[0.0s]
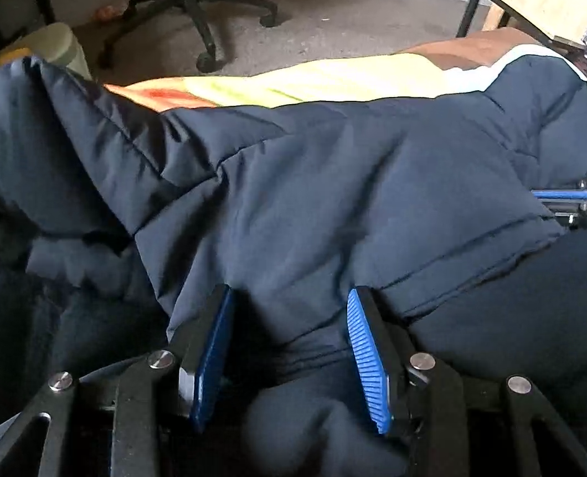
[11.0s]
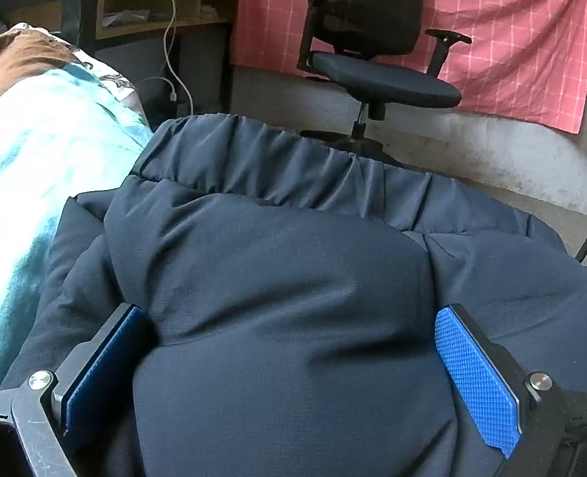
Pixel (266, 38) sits 125 centimeters from the camera.
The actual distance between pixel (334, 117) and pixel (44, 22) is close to 131 centimeters.
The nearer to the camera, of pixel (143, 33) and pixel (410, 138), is pixel (143, 33).
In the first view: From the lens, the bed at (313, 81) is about 24 centimeters away.
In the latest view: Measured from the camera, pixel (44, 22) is 38 centimeters away.
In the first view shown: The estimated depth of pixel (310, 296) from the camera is 11 centimeters.
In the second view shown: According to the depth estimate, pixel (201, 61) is 141 centimeters from the camera.
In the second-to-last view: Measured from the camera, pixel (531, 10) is 62 centimeters away.
